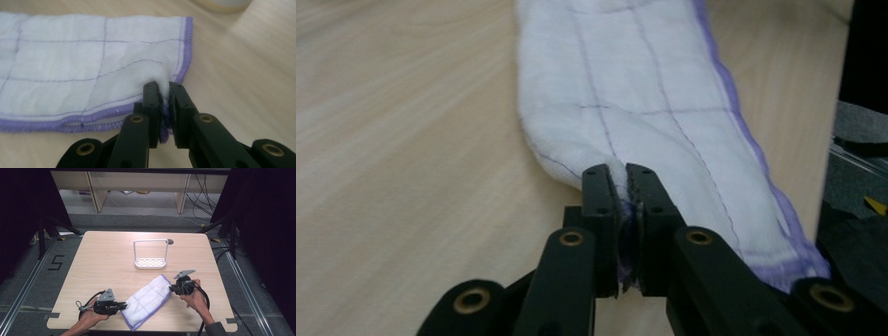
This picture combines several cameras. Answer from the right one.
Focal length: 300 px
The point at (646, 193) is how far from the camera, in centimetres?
8.6 centimetres.

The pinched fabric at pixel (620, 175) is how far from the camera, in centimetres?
10.8 centimetres.

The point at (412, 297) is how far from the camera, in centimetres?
10.7 centimetres.

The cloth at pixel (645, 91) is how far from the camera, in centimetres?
17.4 centimetres.

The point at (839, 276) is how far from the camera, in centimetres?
23.3 centimetres.

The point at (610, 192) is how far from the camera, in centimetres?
9.0 centimetres.

